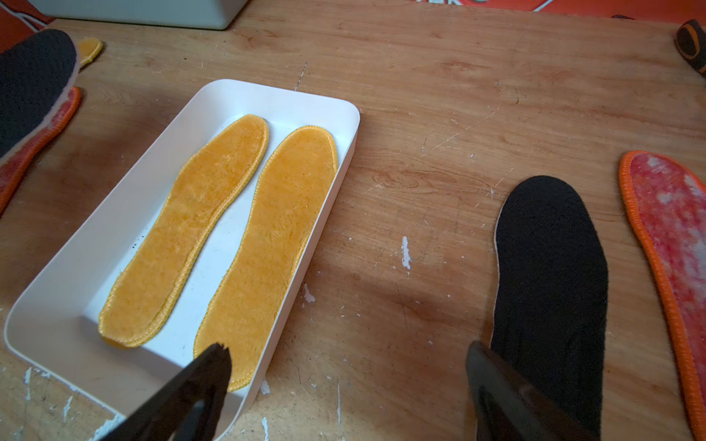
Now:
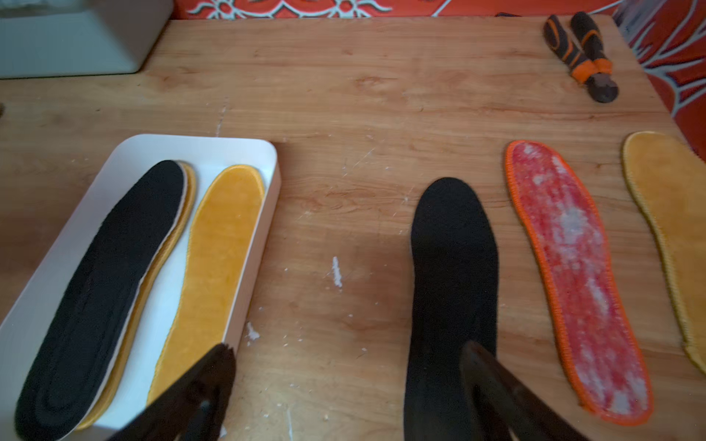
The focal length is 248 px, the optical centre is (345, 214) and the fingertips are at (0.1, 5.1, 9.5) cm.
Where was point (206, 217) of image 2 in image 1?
[276, 169]
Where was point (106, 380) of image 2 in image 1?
[161, 307]
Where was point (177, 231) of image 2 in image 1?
[246, 177]
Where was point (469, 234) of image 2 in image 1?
[570, 244]
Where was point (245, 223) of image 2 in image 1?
[314, 184]
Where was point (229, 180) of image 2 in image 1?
[302, 139]
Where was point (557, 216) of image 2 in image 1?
[690, 244]
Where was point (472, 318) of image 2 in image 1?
[568, 339]
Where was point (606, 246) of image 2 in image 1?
out of view
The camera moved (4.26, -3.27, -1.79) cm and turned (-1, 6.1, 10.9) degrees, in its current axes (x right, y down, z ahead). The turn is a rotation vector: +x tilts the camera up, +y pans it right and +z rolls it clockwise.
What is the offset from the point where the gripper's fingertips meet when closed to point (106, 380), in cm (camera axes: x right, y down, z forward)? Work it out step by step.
Match in image 1: (161, 307)
Lens distortion: small
Corrected for the turn = (161, 307) rotated by (1, -6.1, -10.9) degrees = (141, 348)
Disparity in x = 141 − 106 = 35 px
Pixels from centre = 141 − 345 = -204 px
Depth = (focal length × move right − pixels from centre × move ahead) / disparity = (248 × 4.26 − (-204) × (-1.79)) / 35 = (1056.48 − 365.16) / 35 = 691.32 / 35 = 19.8 cm
Right of the camera ≈ -19.1 cm
Down from the camera ≈ 12.4 cm
From the fingertips = (right, down, depth) − fingertips = (-19.1, 12.4, 19.8) − (0.1, 5.1, 9.5) = (-19.2, 7.3, 10.3) cm
Between the fingers? no
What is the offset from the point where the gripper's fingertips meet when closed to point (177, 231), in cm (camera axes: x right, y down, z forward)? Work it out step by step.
Match in image 1: (246, 177)
Lens distortion: small, but non-square pixels can throw off triangulation
Estimated depth ≈ 25.8 cm
Right of the camera = (x − centre x) × depth / focal length = (177 − 345) × 25.8 / 248 = -17.5 cm
Down from the camera = (y − centre y) × depth / focal length = (231 − 214) × 25.8 / 248 = 1.8 cm
From the fingertips = (right, down, depth) − fingertips = (-17.5, 1.8, 25.8) − (0.1, 5.1, 9.5) = (-17.6, -3.3, 16.3) cm
Between the fingers? no
